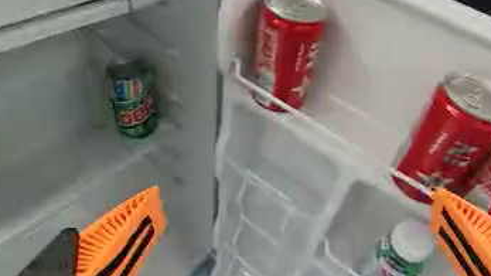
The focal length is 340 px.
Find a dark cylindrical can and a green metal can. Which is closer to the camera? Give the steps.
Dark cylindrical can: pixel (469, 115), depth ≈ 22.9 cm
Green metal can: pixel (132, 79), depth ≈ 47.1 cm
Compare the depths: 22.9 < 47.1
Closer to the camera: dark cylindrical can
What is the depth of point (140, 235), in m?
0.15
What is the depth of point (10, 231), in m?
0.43
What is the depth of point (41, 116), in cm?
60.6
